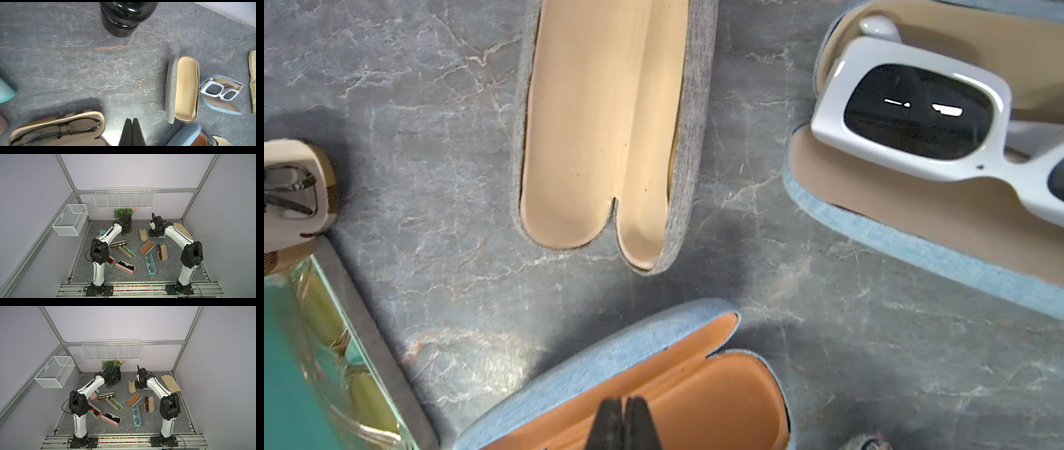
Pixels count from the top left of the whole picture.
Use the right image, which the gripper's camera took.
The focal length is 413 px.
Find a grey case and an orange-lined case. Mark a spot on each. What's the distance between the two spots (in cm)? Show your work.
Grey case: at (612, 76), depth ≈ 21.5 cm
Orange-lined case: at (696, 406), depth ≈ 20.8 cm
Gap across the image ≈ 16.3 cm
Depth gap = 21.5 − 20.8 = 0.7 cm
Total distance = √(gap across the image² + depth gap²) = √(16.3² + 0.7²) = 16.3 cm
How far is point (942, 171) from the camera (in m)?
0.166
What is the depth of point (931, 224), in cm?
16.8
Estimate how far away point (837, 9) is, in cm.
19.9
